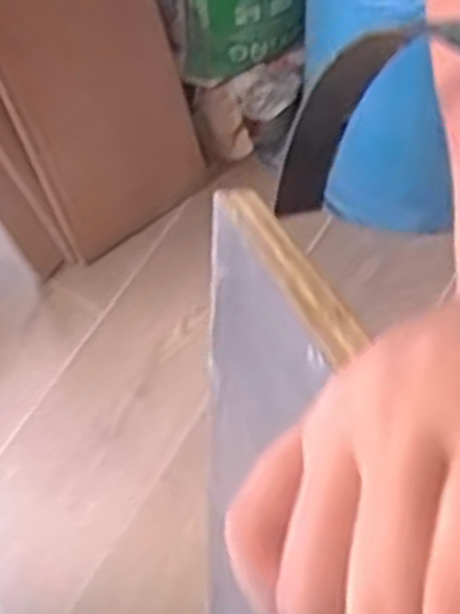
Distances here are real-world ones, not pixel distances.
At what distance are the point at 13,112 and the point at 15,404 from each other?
0.421m

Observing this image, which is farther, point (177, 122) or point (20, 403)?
point (177, 122)

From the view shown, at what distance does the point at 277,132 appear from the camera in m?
1.500

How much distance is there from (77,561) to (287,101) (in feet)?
2.206

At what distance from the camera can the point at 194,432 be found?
4.397 feet

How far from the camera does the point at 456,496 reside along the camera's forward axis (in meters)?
0.193

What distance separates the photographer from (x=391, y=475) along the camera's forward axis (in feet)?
0.673

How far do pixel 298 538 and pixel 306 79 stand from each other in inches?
48.81

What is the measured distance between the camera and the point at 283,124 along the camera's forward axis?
1473 millimetres

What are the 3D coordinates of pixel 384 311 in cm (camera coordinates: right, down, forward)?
(21.3, 0.5, 142.7)

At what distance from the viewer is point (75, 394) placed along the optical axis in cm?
138.4

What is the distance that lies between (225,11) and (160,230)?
12.83 inches

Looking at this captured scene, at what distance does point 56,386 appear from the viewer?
1389 mm

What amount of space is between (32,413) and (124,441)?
0.131 meters

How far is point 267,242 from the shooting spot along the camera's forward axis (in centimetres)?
41.8

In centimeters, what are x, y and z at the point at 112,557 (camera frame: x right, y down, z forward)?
(-14.5, 30.6, 127.7)

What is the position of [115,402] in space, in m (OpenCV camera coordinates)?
(-0.154, 0.126, 1.379)

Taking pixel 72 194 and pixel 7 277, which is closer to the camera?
pixel 7 277

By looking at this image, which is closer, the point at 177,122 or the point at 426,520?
the point at 426,520

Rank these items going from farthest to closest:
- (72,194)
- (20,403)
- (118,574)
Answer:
(72,194) > (20,403) > (118,574)

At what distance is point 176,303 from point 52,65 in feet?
1.281

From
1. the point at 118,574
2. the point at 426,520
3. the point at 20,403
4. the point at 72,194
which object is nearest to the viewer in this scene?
the point at 426,520

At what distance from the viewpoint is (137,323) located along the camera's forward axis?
4.661 ft
